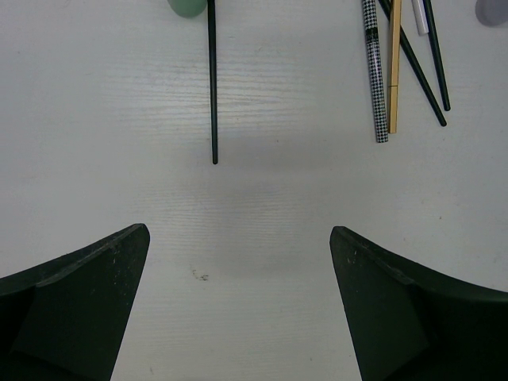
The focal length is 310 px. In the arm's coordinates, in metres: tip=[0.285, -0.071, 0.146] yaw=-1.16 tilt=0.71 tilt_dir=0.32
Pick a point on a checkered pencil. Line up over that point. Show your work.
Checkered pencil: at (371, 72)
Where the gripper would land: (233, 188)
Gap right in the picture ≈ 0.117 m
Gap up in the picture ≈ 0.098 m
Picture right, in the arm's axes = (cos(yaw), sin(yaw)) = (cos(-1.16), sin(-1.16)) = (0.399, -0.917)
Picture up, in the arm's axes = (-sin(yaw), cos(yaw)) = (0.917, 0.399)
Move = gap right · picture right + gap up · picture up = 0.117 · (0.399, -0.917) + 0.098 · (0.917, 0.399) = (0.137, -0.068) m
Goal = tip + move = (0.285, -0.071) + (0.137, -0.068) = (0.422, -0.139) m
Distance to move = √(0.137² + (-0.068)²) = 0.153 m
Already lined up (within 0.02 m)? 0.153 ≥ 0.02, so no
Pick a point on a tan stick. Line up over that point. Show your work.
Tan stick: at (394, 63)
Where the gripper would land: (233, 188)
Gap right in the picture ≈ 0.133 m
Gap up in the picture ≈ 0.106 m
Picture right, in the arm's axes = (cos(yaw), sin(yaw)) = (cos(-1.16), sin(-1.16)) = (0.399, -0.917)
Picture up, in the arm's axes = (-sin(yaw), cos(yaw)) = (0.917, 0.399)
Move = gap right · picture right + gap up · picture up = 0.133 · (0.399, -0.917) + 0.106 · (0.917, 0.399) = (0.150, -0.080) m
Goal = tip + move = (0.285, -0.071) + (0.150, -0.080) = (0.435, -0.151) m
Distance to move = √(0.150² + (-0.080)²) = 0.170 m
Already lined up (within 0.02 m)? 0.170 ≥ 0.02, so no
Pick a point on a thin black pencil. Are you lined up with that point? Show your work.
Thin black pencil: at (213, 87)
Where the gripper would land: (233, 188)
Gap right in the picture ≈ -0.016 m
Gap up in the picture ≈ 0.086 m
Picture right, in the arm's axes = (cos(yaw), sin(yaw)) = (cos(-1.16), sin(-1.16)) = (0.399, -0.917)
Picture up, in the arm's axes = (-sin(yaw), cos(yaw)) = (0.917, 0.399)
Move = gap right · picture right + gap up · picture up = -0.016 · (0.399, -0.917) + 0.086 · (0.917, 0.399) = (0.072, 0.049) m
Goal = tip + move = (0.285, -0.071) + (0.072, 0.049) = (0.357, -0.022) m
Distance to move = √(0.072² + 0.049²) = 0.087 m
Lined up (within 0.02 m)? 0.087 ≥ 0.02, so no
